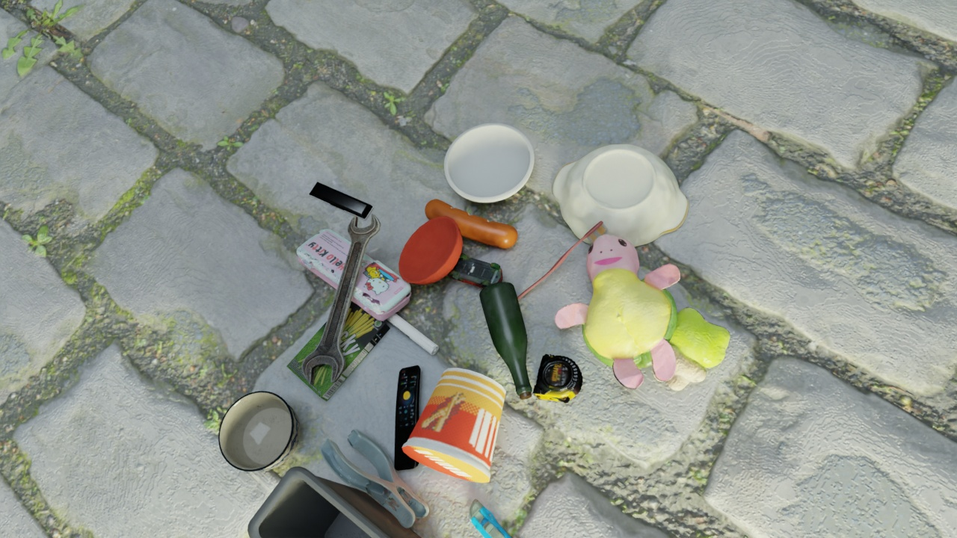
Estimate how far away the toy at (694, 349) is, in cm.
96.0
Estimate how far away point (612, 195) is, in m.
1.041
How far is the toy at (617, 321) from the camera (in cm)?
97.9
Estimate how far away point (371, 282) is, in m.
1.069
